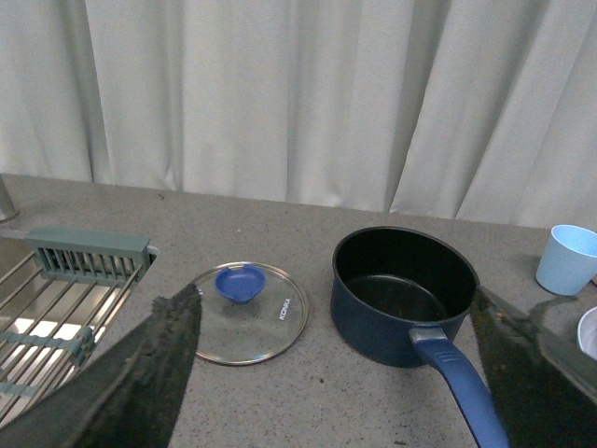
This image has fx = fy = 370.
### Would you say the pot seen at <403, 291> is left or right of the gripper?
Right

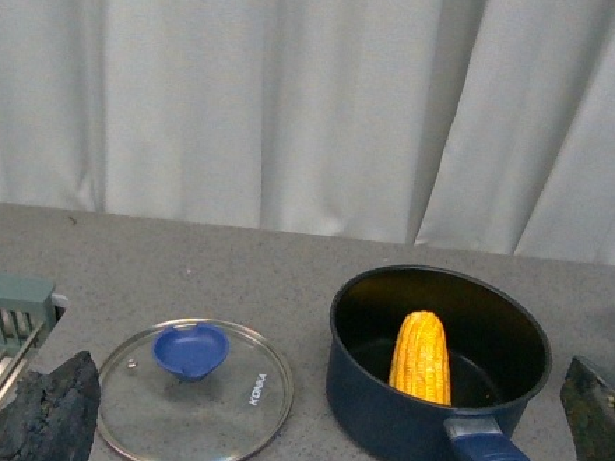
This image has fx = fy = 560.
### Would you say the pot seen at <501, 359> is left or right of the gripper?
Right

